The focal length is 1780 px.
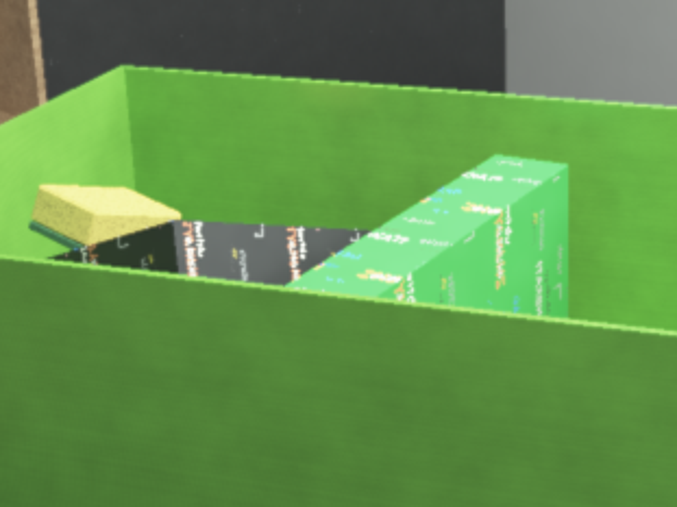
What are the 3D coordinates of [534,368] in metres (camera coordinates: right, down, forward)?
(0.102, 0.060, 0.919)

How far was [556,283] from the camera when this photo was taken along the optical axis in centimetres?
125.1

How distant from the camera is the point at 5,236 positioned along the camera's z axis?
1299mm

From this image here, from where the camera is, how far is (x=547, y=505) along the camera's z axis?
3.098 feet

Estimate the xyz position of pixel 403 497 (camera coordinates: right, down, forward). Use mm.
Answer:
(36, 134, 979)

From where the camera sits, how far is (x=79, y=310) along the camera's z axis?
1.023 meters

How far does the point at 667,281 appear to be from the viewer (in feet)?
4.270

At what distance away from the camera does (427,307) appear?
0.932m

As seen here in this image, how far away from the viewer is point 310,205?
1402 mm

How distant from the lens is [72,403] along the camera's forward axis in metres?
1.049

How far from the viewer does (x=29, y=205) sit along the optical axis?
1323 millimetres
